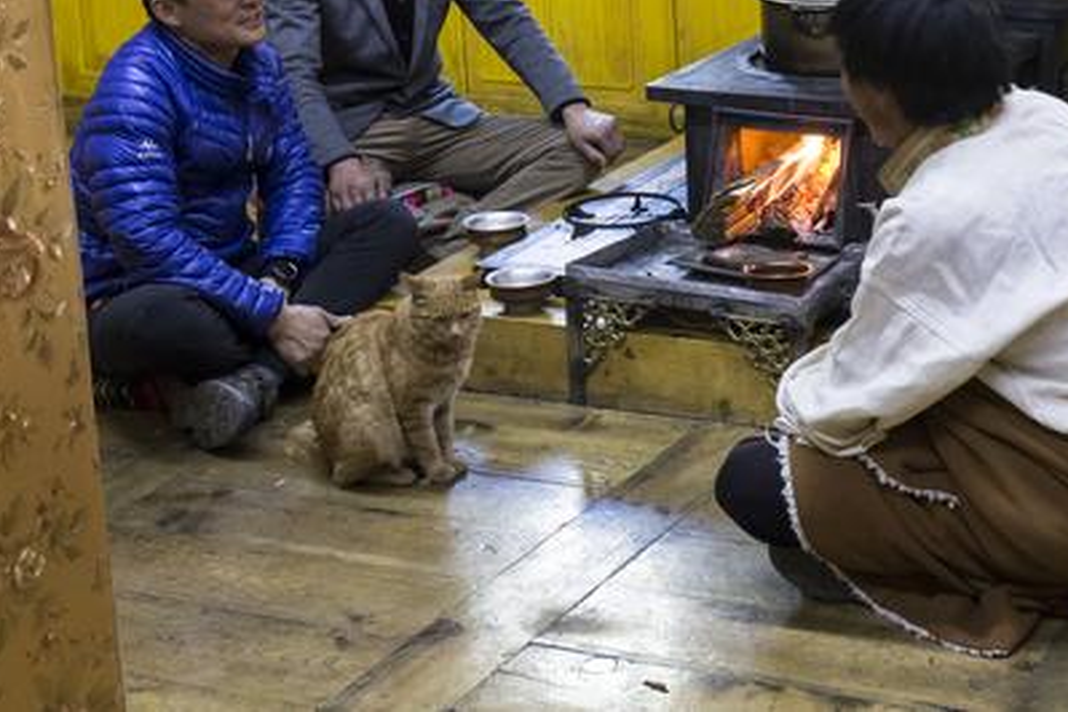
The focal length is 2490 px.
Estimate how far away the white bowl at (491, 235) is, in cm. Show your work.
Edge pixels: (465, 237), (528, 215)
Real span: about 14.4 cm
Span in pixels = sqrt((528 - 465)^2 + (237 - 215)^2) = 67 px
Distance from the camera = focal length * real span / span in pixels = 2490 * 14.4 / 67 = 535.2 cm
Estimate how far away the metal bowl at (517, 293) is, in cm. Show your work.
Edge pixels: (485, 282), (557, 282)
Real span: about 14.4 cm
Span in pixels = 557 - 485 = 72 px
Distance from the camera = focal length * real span / span in pixels = 2490 * 14.4 / 72 = 498.0 cm
